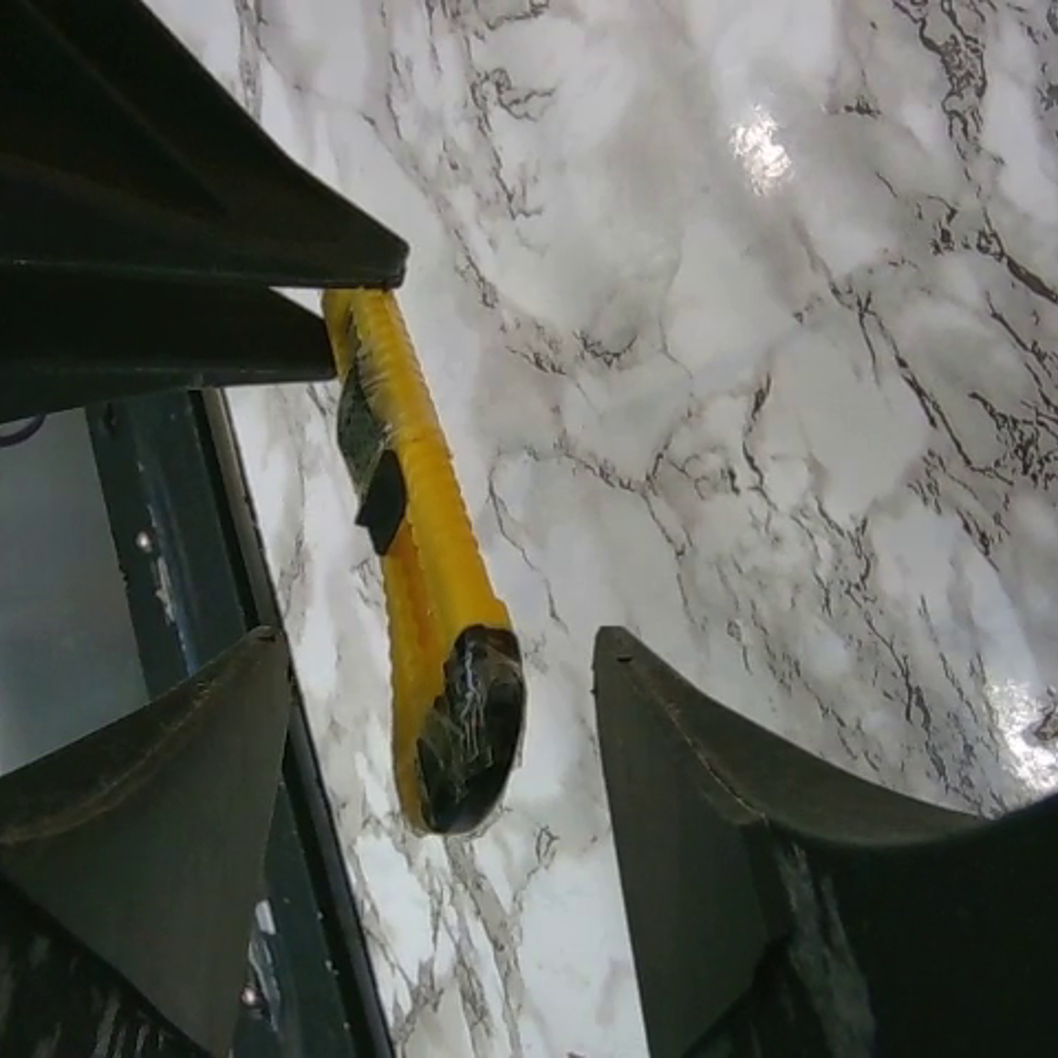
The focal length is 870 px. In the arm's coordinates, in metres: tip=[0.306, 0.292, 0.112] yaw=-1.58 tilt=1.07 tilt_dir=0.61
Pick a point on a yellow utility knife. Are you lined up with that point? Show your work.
Yellow utility knife: pixel (457, 662)
Going straight down, the gripper lands at: (733, 589)
Error right in the image: about 0.026 m, ignoring height (the point only appears left of the landing spot because of the viewpoint)
Error up in the image: about 0.005 m, ignoring height (the point only appears below the landing spot because of the viewpoint)
Image right, in the arm's axes = (cos(yaw), sin(yaw)) = (cos(-1.58), sin(-1.58)) = (-0.009, -1.000)
Image up, in the arm's axes = (-sin(yaw), cos(yaw)) = (1.000, -0.009)
Move = error right * image right + error up * image up = 0.026 * (-0.009, -1.000) + 0.005 * (1.000, -0.009) = (0.005, -0.026) m
Target = tip + move = (0.306, 0.292) + (0.005, -0.026) = (0.311, 0.266) m
Length of the move = sqrt(0.005^2 + (-0.026)^2) = 0.026 m
Lined up (within 0.02 m)? 0.026 >= 0.02, so no
